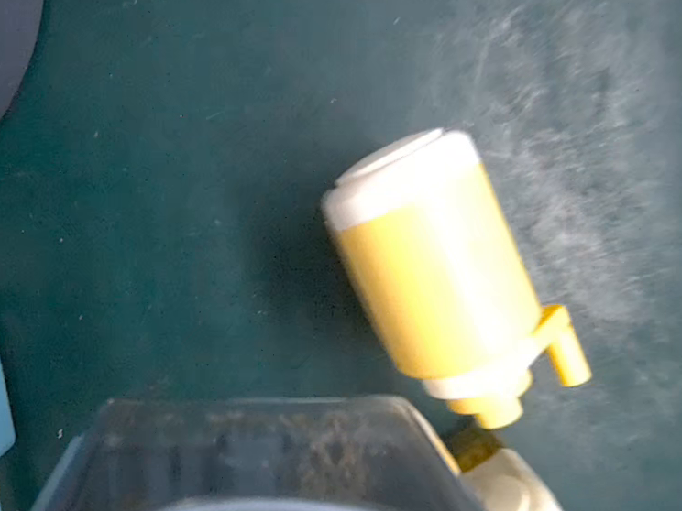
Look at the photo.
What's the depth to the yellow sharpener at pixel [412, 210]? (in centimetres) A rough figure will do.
It's roughly 17cm from the lens.
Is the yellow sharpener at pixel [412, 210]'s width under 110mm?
Yes.
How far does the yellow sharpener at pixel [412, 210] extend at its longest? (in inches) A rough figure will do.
3in end to end.
